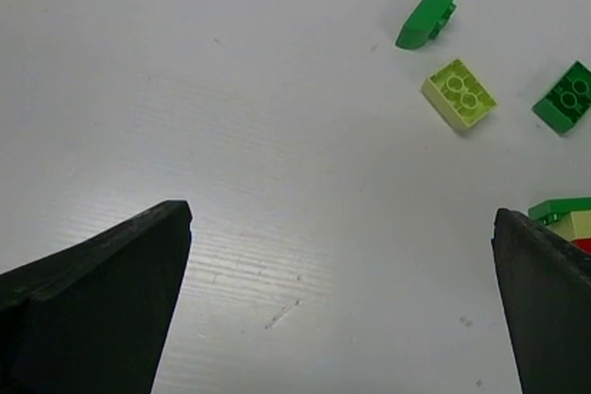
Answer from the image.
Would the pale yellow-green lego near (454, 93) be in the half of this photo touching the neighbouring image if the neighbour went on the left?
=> no
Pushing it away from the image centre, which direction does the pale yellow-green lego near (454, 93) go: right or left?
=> right
